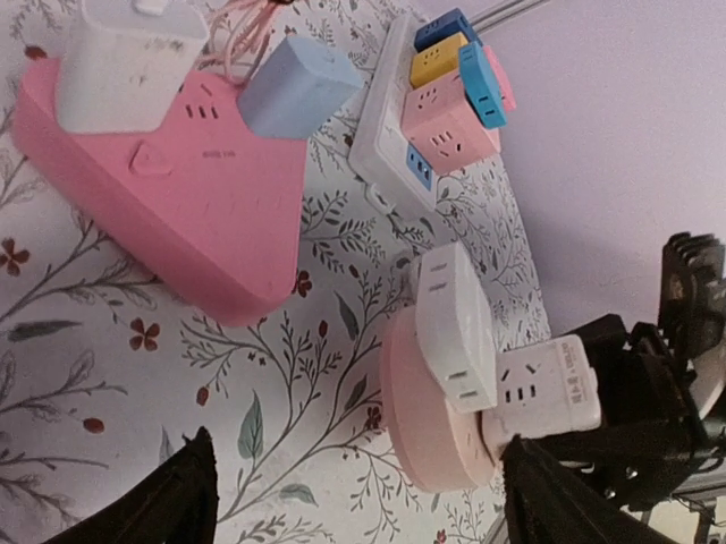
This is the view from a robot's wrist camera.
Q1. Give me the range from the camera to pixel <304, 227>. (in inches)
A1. I'd estimate 8.8 inches.

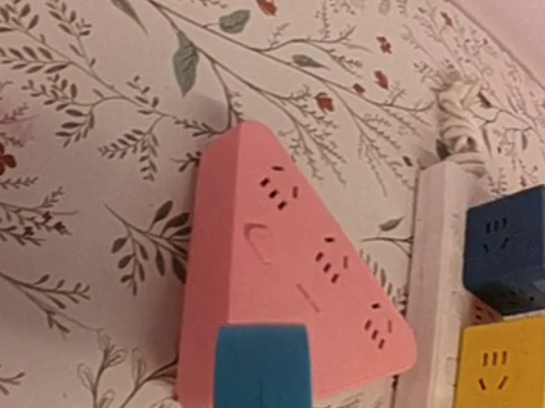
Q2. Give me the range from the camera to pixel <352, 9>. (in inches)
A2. I'd estimate 15.1 inches.

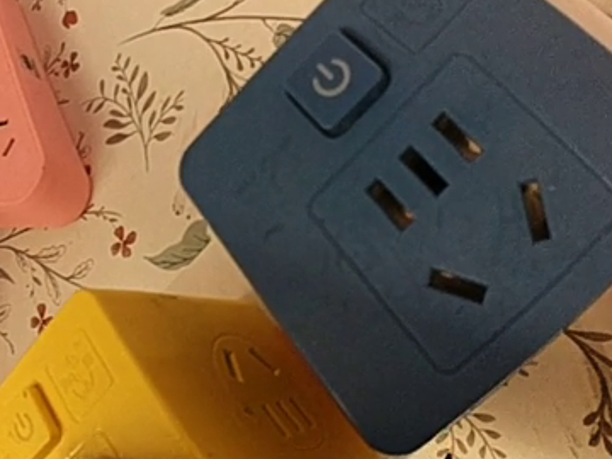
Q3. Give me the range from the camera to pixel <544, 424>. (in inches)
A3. I'd estimate 5.6 inches.

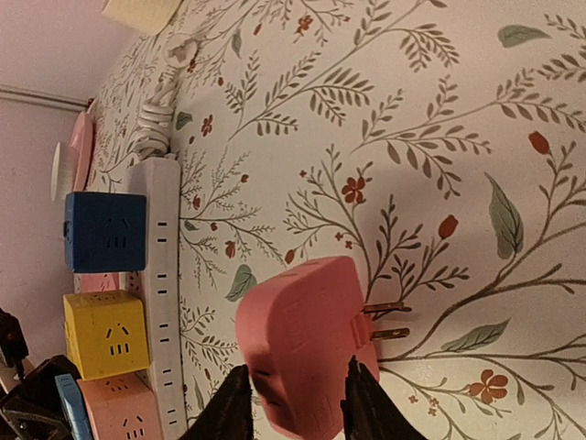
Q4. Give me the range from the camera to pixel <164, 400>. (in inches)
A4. I'd estimate 8.8 inches.

